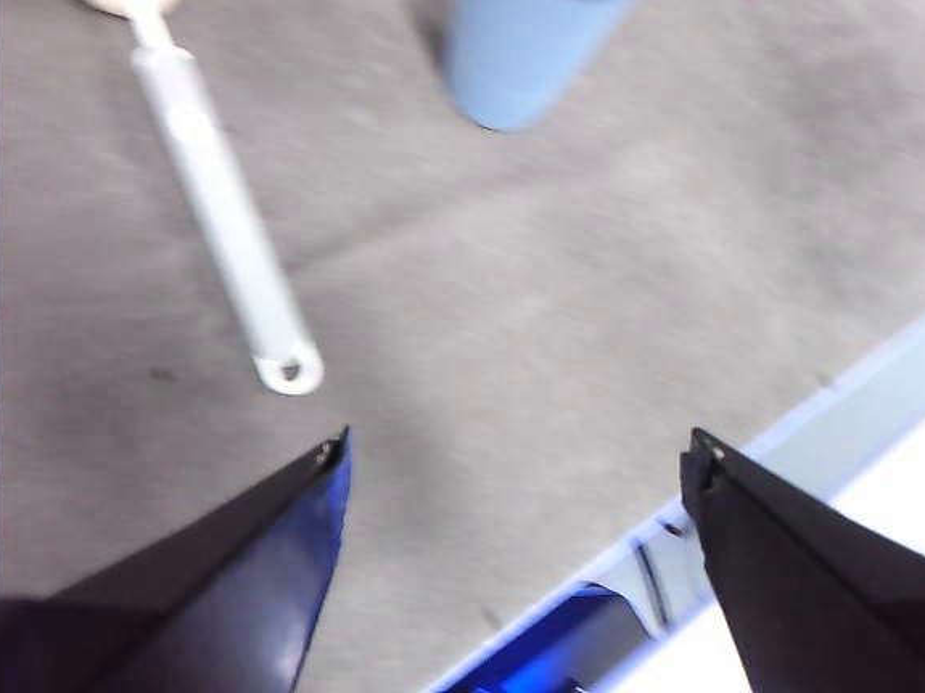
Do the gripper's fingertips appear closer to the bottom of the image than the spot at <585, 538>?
No.
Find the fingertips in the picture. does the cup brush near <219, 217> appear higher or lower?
The cup brush near <219, 217> is higher in the picture.
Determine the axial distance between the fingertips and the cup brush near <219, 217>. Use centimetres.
Close to 17.6 centimetres.
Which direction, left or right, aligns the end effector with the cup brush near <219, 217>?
Left.
